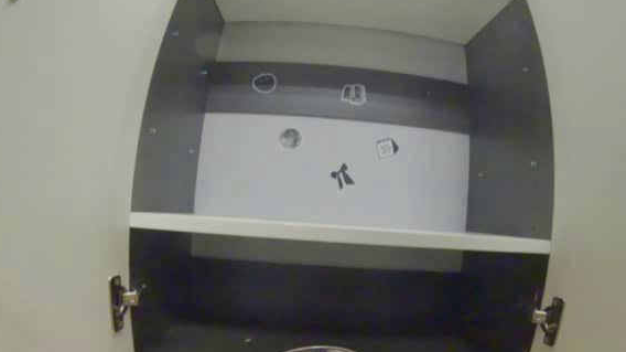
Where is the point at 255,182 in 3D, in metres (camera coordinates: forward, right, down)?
(0.633, -0.105, 0.012)

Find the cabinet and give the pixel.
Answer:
[342,157]

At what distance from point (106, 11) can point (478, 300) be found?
2.118 ft

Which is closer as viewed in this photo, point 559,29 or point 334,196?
point 559,29

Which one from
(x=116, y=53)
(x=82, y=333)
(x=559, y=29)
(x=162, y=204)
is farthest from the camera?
(x=162, y=204)

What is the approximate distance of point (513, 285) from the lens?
1.319 ft

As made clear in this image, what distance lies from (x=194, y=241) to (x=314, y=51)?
18.34 inches

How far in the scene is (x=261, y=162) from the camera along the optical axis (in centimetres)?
63.7

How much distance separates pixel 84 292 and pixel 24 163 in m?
0.138

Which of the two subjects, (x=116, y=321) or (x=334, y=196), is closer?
(x=116, y=321)

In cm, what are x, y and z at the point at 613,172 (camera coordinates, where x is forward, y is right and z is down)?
(25.2, 29.0, -1.9)

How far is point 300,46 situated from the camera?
2.185 feet

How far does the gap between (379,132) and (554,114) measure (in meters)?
0.335

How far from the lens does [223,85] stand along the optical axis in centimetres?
65.2

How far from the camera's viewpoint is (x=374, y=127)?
2.125 ft

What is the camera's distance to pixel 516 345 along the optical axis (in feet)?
1.155

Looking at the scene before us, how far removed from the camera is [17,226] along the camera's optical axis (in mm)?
167

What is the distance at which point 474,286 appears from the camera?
513mm
